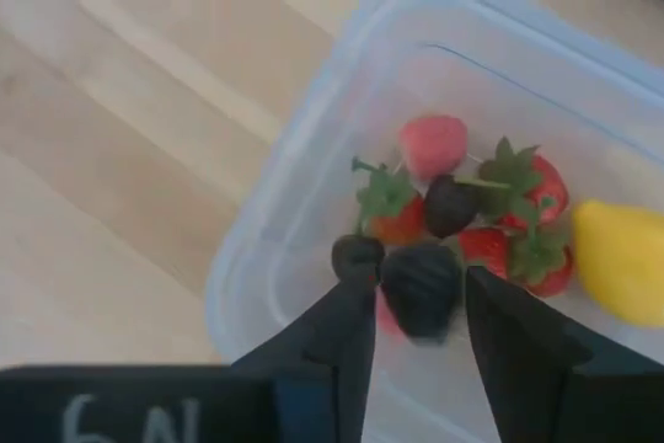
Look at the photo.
The yellow lemon at (x=641, y=266) is positioned to the gripper's right.
Measured along the approach axis, the fingertips are short of the yellow lemon at (x=641, y=266) by 3.3 centimeters.
Measured from the fingertips, the dark berry at (x=423, y=289) is 0.2 centimeters away.
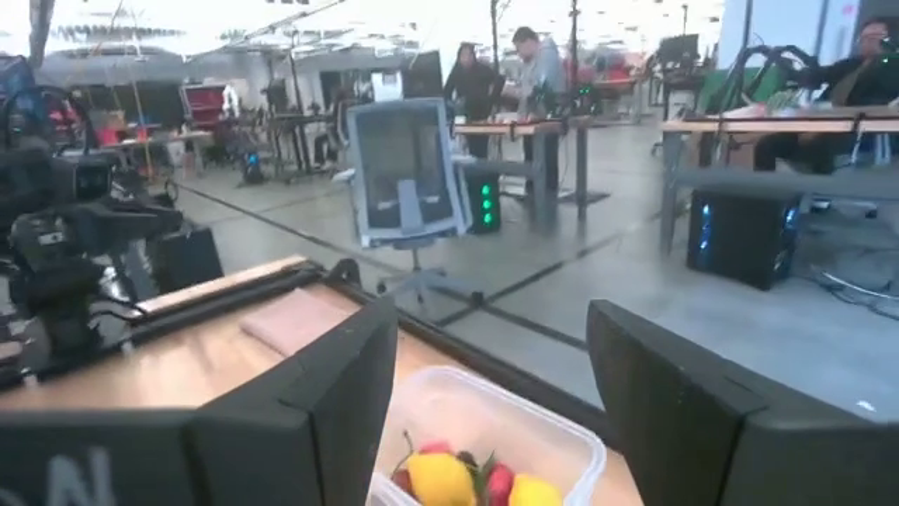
The red strawberry at (x=500, y=482) is positioned to the gripper's right.
Measured along the approach axis, the fingertips are short of the red strawberry at (x=500, y=482) by 16.6 centimeters.
